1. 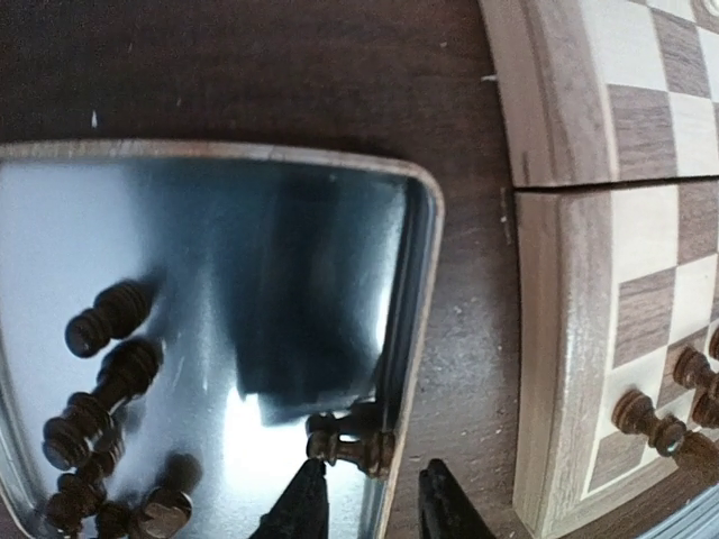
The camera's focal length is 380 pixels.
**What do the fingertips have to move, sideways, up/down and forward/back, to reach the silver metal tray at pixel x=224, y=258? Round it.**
It needs 0.04m to the left, 0.05m up and 0.03m forward.

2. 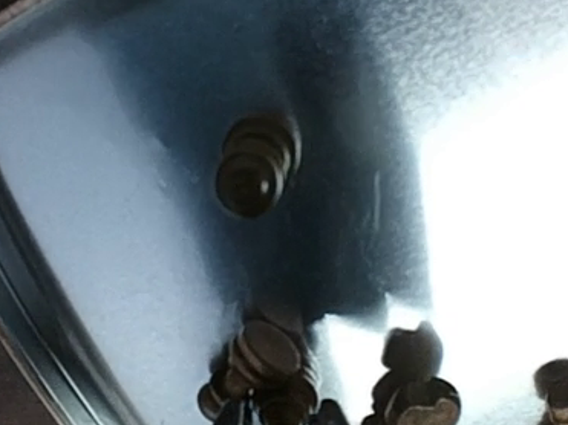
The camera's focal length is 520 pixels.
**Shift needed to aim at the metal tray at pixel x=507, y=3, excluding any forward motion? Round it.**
0.05m to the right and 0.08m up, then it's aligned.

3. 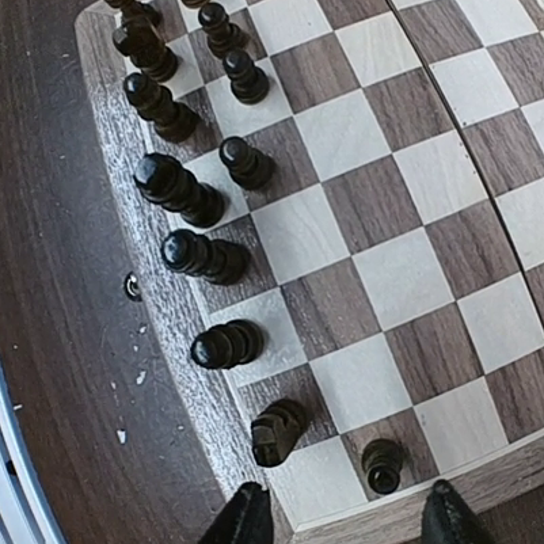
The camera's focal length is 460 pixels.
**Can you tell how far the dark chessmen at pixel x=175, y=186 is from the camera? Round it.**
0.13m from the camera.

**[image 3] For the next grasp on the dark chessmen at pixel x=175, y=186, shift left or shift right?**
Looks like left.

